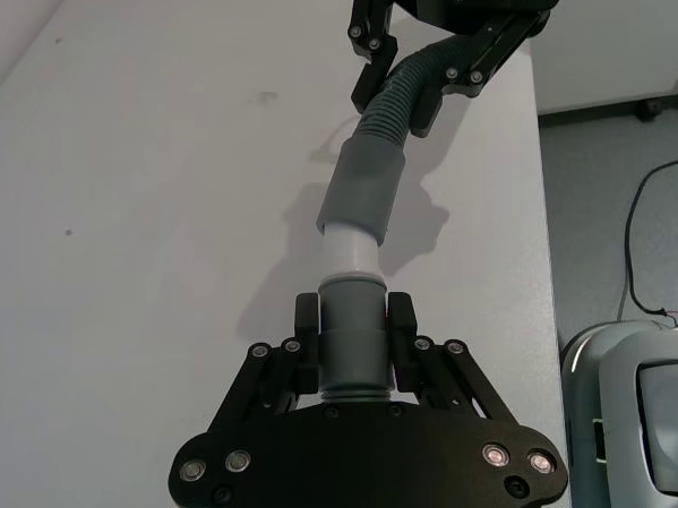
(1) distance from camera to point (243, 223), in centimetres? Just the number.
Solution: 32.8
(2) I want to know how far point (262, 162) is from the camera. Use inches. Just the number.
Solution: 14.4
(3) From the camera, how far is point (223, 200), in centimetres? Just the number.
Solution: 34.4
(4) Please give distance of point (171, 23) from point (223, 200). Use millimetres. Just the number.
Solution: 306
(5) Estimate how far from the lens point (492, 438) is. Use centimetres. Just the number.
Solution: 10.8
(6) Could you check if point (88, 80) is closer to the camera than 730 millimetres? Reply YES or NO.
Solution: YES
